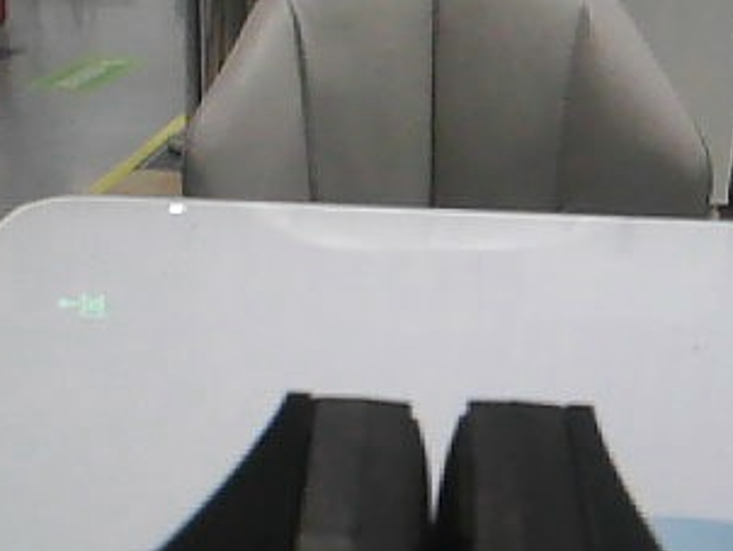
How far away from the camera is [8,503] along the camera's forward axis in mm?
524

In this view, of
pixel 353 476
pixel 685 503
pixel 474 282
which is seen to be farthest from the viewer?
pixel 474 282

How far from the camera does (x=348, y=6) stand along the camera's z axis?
1163mm

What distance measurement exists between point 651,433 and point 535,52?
2.111 ft

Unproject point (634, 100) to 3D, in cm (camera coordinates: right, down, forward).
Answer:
(25.3, -16.5, 110.4)

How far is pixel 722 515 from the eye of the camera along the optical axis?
1.684 ft

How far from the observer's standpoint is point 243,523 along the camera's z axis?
0.309 ft

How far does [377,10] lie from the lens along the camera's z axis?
3.830 feet

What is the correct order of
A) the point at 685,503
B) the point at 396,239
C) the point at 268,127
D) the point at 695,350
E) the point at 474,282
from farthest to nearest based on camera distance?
1. the point at 268,127
2. the point at 396,239
3. the point at 474,282
4. the point at 695,350
5. the point at 685,503

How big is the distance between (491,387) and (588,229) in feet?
0.93

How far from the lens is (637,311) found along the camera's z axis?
729 mm

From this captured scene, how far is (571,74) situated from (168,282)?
532 millimetres

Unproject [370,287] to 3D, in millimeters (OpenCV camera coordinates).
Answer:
(2, 8, 766)

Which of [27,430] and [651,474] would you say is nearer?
[651,474]

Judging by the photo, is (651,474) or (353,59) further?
(353,59)

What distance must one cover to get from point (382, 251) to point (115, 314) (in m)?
0.20

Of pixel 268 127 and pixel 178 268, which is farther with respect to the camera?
pixel 268 127

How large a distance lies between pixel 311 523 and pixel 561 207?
1079mm

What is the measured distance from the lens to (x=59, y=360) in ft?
2.17

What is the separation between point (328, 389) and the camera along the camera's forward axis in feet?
2.06

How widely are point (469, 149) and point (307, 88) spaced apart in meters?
0.17

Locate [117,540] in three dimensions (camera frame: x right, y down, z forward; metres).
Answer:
(-0.100, 0.107, 0.497)

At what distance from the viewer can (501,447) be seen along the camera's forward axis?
0.346 feet
